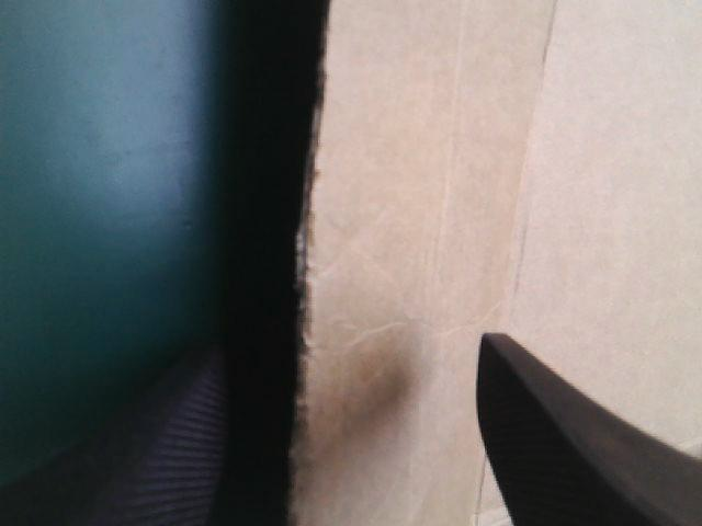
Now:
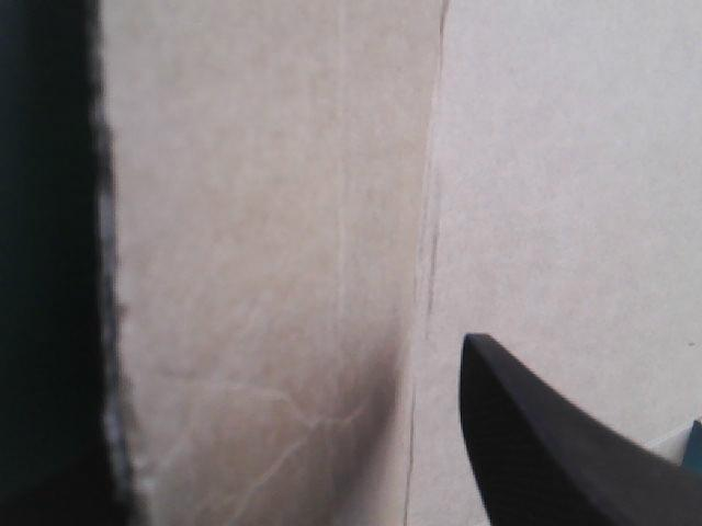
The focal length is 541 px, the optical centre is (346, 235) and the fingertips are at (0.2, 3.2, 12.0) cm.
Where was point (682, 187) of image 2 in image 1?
out of view
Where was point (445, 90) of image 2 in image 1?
[543, 107]
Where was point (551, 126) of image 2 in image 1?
[616, 147]
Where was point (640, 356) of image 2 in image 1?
[674, 361]
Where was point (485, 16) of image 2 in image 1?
[575, 52]
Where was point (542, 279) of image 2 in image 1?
[601, 278]
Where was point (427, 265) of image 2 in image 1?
[518, 251]
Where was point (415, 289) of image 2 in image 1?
[506, 268]
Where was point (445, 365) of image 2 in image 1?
[525, 339]
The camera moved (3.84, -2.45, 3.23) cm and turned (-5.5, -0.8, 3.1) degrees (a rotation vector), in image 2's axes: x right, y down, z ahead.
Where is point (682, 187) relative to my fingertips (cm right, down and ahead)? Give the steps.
Same point in image 1: out of view, so can't triangulate
Estimated depth ~ 20.8 cm
Right of the camera ~ 12.7 cm
Down from the camera ~ -1.8 cm
From the fingertips = (right, down, depth) - fingertips = (12.7, -1.8, 20.8) - (0.2, 3.2, 12.0) = (12.5, -5.0, 8.8) cm
Between the fingers? no
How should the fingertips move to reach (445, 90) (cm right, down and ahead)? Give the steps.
Same point in image 1: (543, 107)
Lens distortion: small
Corrected for the turn = (543, 107) rotated by (5.5, 0.8, -3.1) degrees = (549, 39)
Parallax in x = 549 - 445 = 104 px
Pixels from centre = 549 - 346 = 203 px
Depth = (focal length * move right - pixels from centre * move ahead) / parallax = (541 * 3.84 - 203 * 3.23) / 104 = (2077.44 - 655.69) / 104 = 1421.75 / 104 = 13.7 cm
Right of the camera = (x - centre x) * depth / focal length = (445 - 346) * 13.7 / 541 = 2.5 cm
Down from the camera = (y - centre y) * depth / focal length = (90 - 235) * 13.7 / 541 = -3.7 cm
From the fingertips = (right, down, depth) - fingertips = (2.5, -3.7, 13.7) - (0.2, 3.2, 12.0) = (2.3, -6.9, 1.7) cm
Between the fingers? no
